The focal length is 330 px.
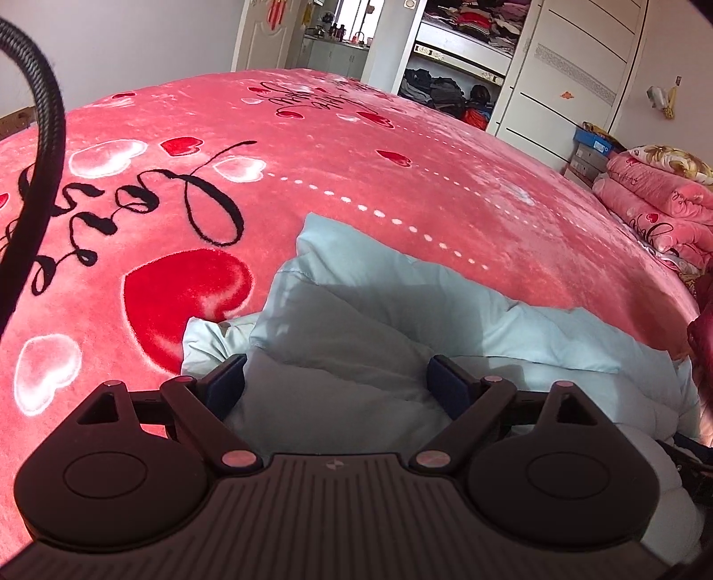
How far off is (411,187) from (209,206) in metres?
0.23

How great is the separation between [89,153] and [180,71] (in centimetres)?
179.5

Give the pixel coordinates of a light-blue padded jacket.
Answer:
(401, 312)

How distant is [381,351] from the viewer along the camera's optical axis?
142 mm

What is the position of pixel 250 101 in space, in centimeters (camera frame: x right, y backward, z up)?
(-16.0, -51.5, 32.3)

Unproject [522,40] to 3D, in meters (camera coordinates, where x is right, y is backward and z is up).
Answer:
(1.261, -1.556, 1.668)

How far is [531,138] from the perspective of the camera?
1.94 m

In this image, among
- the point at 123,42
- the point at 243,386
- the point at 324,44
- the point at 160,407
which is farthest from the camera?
the point at 324,44

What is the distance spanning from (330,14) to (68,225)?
426.3cm

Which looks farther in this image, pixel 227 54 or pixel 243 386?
pixel 227 54

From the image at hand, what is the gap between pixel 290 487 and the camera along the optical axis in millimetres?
52

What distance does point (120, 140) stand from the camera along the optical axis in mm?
302

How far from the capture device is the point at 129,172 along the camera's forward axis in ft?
0.85

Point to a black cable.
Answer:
(45,147)

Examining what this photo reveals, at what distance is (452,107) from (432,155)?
2023 millimetres

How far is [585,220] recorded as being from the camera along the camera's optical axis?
0.60m

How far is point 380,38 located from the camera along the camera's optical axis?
6.853 feet

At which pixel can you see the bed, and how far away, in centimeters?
(401, 156), 46.0 centimeters

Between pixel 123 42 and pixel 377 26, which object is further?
pixel 377 26

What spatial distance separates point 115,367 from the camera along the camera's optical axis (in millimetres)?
127
